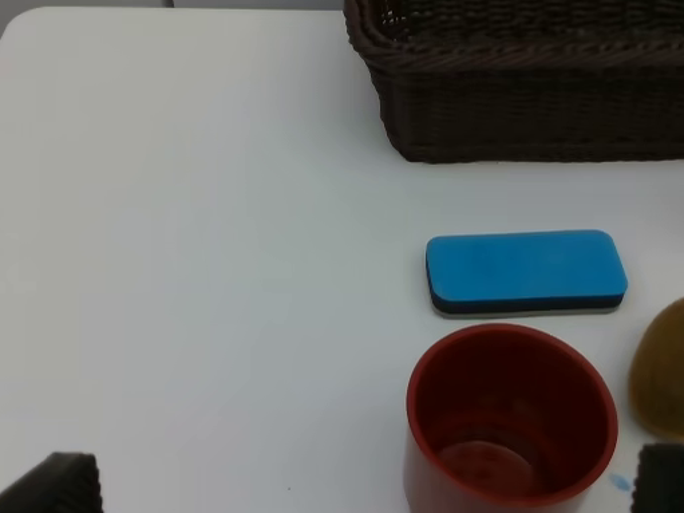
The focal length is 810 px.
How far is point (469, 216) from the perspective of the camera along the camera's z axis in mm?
535

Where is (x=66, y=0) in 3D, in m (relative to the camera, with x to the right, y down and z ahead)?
(-0.246, -0.228, 0.734)

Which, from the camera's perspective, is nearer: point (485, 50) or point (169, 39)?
point (485, 50)

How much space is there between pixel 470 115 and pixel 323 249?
5.09 inches

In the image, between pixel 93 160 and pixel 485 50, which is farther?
pixel 93 160

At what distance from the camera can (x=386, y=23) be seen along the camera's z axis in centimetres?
63.0

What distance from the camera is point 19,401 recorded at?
435 millimetres

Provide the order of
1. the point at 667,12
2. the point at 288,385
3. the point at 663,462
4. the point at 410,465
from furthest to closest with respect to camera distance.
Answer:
1. the point at 667,12
2. the point at 288,385
3. the point at 410,465
4. the point at 663,462

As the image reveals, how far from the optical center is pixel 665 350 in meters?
0.410

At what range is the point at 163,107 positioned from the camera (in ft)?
1.984

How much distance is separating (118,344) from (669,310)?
0.979 ft

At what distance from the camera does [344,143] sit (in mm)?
582

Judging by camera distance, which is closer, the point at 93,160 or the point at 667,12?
the point at 93,160

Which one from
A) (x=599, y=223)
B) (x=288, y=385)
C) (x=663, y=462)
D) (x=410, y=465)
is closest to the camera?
(x=663, y=462)

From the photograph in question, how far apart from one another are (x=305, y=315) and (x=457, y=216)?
0.129 metres

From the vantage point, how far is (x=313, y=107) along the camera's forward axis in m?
0.609

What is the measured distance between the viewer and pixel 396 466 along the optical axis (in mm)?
415

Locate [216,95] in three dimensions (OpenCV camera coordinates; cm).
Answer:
(-9.5, -12.1, 61.6)

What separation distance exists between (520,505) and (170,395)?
0.667ft

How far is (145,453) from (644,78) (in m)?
0.364

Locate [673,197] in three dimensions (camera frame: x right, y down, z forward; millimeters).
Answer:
(221, -39, 549)

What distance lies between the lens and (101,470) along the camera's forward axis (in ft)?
1.339

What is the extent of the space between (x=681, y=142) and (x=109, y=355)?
15.63 inches
